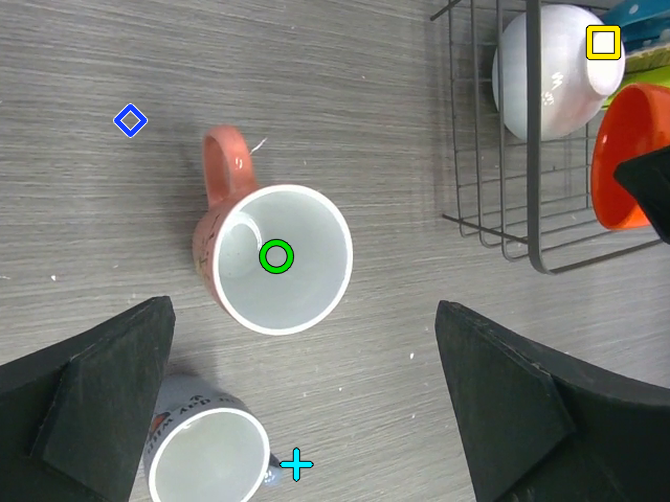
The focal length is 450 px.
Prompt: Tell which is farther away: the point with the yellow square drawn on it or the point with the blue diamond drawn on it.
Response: point with the yellow square drawn on it

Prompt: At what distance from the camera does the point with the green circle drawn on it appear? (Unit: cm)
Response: 32.4

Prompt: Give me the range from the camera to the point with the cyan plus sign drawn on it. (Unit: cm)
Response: 38.0

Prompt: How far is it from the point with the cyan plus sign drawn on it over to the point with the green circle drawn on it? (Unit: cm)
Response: 18.7

